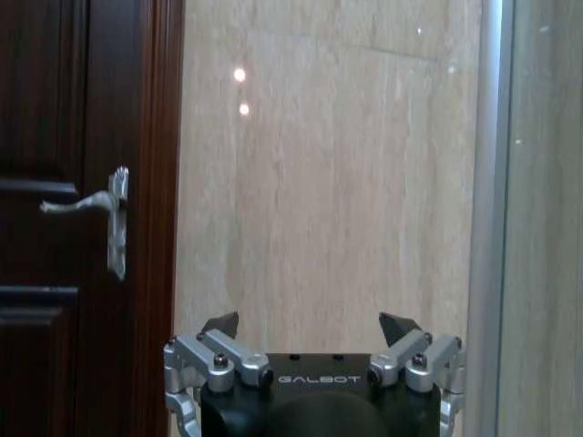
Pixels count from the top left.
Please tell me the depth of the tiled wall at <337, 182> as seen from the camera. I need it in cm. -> 48.8 cm.
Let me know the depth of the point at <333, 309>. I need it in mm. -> The point at <333, 309> sits about 488 mm away.
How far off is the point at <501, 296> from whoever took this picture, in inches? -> Maybe 19.1 in.
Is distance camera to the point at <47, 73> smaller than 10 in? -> no
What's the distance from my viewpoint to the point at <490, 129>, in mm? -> 503 mm.
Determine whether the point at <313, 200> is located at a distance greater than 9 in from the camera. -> yes
